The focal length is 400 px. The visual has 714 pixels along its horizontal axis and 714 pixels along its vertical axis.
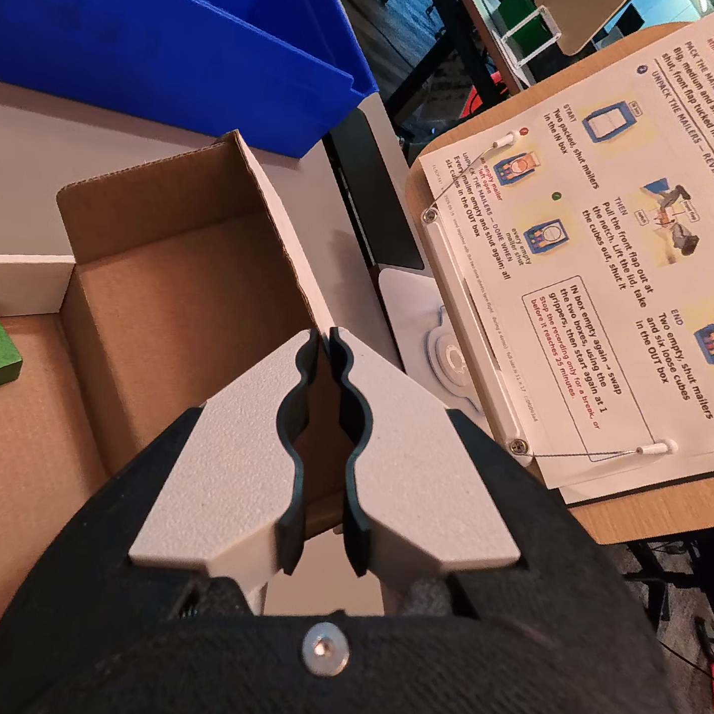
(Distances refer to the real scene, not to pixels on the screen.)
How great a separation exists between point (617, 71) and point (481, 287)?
186 mm

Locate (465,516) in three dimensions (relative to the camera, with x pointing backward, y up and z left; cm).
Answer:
(-7.1, -2.8, -1.8)

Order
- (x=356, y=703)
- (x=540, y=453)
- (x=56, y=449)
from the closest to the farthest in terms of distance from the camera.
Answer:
(x=356, y=703), (x=56, y=449), (x=540, y=453)

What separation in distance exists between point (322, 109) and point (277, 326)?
0.910ft

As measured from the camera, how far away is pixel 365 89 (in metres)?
0.375

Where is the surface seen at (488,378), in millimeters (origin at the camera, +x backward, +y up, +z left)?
(-303, -16, -93)

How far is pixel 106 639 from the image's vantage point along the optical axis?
0.050m

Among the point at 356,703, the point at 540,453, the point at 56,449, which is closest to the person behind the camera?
the point at 356,703

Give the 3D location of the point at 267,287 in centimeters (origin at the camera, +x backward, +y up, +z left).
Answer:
(-18.6, 3.2, 4.3)

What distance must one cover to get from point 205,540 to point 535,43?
2195 millimetres

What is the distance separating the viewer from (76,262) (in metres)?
0.175

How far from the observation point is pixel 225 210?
18.6cm

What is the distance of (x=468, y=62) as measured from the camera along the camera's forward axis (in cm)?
178.9

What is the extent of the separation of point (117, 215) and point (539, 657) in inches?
7.67

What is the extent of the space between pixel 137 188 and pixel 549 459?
0.297m

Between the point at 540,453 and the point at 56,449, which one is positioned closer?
the point at 56,449

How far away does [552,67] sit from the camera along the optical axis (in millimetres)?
1776

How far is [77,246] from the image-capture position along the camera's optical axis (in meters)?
0.169

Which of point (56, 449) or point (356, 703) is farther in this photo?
point (56, 449)

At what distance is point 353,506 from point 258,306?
0.132 metres

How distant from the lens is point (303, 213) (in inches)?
15.78

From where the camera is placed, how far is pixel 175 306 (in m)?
0.180
